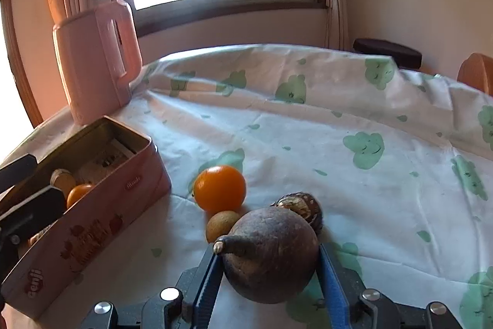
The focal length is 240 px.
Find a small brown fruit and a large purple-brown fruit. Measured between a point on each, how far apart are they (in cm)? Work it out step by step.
Small brown fruit: at (222, 225), depth ≈ 14.1 cm
Large purple-brown fruit: at (271, 253), depth ≈ 9.5 cm
Offset across the image ≈ 2.9 cm
Depth offset = 14.1 - 9.5 = 4.6 cm
Distance = sqrt(offset across the image^2 + depth offset^2) = sqrt(2.9^2 + 4.6^2) = 5.4 cm
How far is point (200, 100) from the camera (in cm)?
31.0
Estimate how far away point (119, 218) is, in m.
0.16
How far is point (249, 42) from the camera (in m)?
1.35
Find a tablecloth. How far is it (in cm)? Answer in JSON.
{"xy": [381, 137], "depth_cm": 23.3}
